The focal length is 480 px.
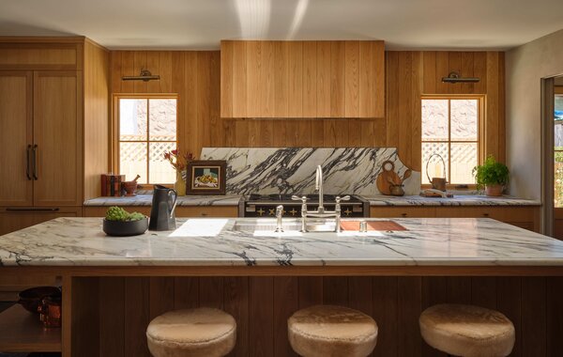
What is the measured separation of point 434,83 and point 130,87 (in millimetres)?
3193

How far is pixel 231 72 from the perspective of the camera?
15.2 feet

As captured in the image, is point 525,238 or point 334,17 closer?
point 525,238

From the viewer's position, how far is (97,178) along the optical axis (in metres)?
4.80

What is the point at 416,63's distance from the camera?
5.07m

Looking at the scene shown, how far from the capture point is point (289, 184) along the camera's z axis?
5.07m

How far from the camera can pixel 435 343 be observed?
1958 mm

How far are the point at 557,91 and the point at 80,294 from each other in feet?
18.9

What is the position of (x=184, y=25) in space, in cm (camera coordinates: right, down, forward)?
(-83, -131, 413)

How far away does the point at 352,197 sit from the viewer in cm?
458

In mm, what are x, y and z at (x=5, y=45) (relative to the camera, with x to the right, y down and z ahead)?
(-2549, -1225, 4453)

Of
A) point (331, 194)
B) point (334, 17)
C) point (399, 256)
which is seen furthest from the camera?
point (331, 194)

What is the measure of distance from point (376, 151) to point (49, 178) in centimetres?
323

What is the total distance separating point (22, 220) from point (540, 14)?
4.82m

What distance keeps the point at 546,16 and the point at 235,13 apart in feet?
8.11

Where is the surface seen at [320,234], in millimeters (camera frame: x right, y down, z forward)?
(208, 299, 2582)

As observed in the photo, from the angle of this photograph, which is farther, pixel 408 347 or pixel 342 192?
pixel 342 192

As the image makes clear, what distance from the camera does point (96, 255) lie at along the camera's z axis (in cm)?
205

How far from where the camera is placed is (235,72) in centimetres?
463

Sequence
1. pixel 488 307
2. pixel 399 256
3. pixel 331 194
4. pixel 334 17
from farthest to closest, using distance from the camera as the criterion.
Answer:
pixel 331 194, pixel 334 17, pixel 488 307, pixel 399 256

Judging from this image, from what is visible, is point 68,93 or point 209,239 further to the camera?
point 68,93

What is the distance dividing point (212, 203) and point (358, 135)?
1748 millimetres

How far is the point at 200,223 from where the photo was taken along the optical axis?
116 inches
